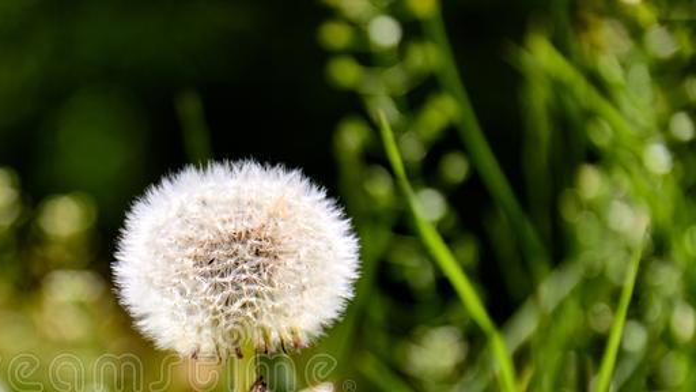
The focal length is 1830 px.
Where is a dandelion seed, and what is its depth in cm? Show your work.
Position in the image: (234, 259)
Opposite edges: (114, 267), (356, 251)
Apparent size = √((356 - 114)² + (267 - 251)²) = 243 px
Actual size ≈ 4.7 cm
Distance = focal length · actual size / apparent size = 1830 · 4.7 / 243 = 35.4 cm
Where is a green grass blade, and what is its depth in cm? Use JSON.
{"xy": [466, 301], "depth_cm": 42.1}
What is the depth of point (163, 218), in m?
0.36
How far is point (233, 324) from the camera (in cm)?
34.2
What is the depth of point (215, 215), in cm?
35.5
